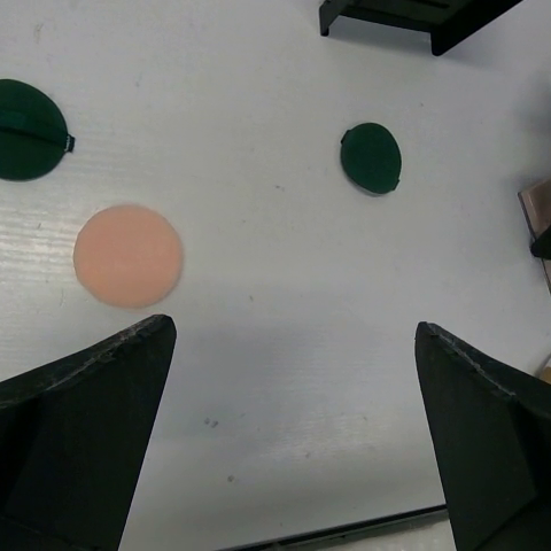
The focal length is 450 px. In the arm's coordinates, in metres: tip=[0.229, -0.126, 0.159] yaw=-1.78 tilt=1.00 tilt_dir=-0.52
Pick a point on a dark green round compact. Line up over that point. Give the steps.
Dark green round compact: pixel (9, 131)
Spot straight below the gripper: (198, 315)
Offset right in the image ≈ -0.105 m
Offset up in the image ≈ 0.098 m
Image right, in the arm's axes = (cos(yaw), sin(yaw)) = (cos(-1.78), sin(-1.78)) = (-0.208, -0.978)
Image up, in the arm's axes = (-sin(yaw), cos(yaw)) = (0.978, -0.208)
Move = offset right * image right + offset up * image up = -0.105 * (-0.208, -0.978) + 0.098 * (0.978, -0.208) = (0.118, 0.082) m
Goal = tip + move = (0.229, -0.126) + (0.118, 0.082) = (0.347, -0.044) m
Length of the move = sqrt(0.118^2 + 0.082^2) = 0.144 m
Lined up already (within 0.02 m)? 0.144 >= 0.02, so no
